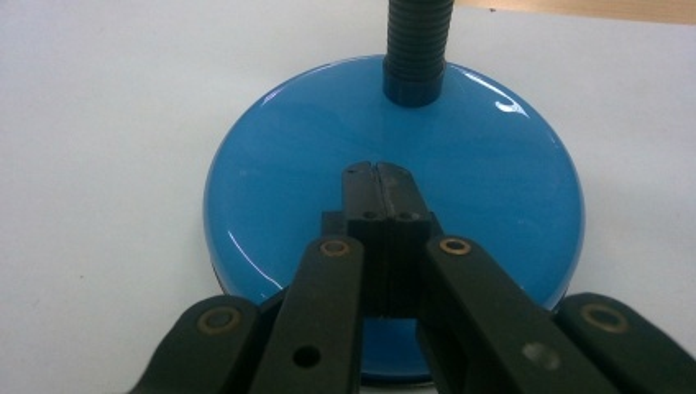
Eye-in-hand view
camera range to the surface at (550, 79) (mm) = 190
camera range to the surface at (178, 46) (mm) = 224
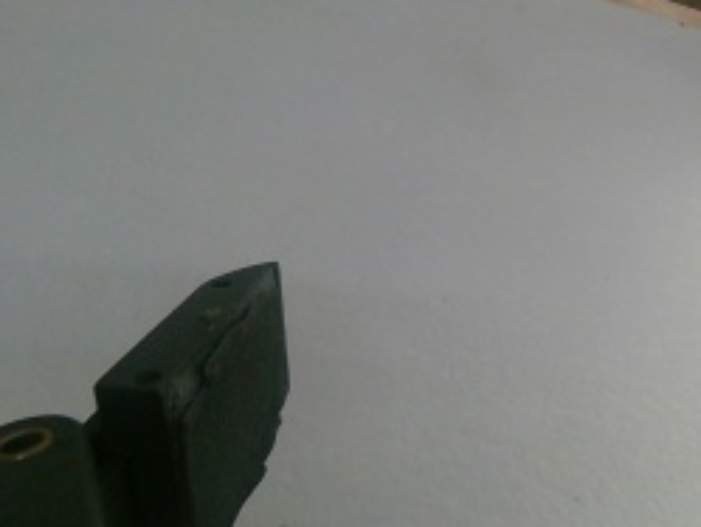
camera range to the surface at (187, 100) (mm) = 245
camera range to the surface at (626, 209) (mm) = 271
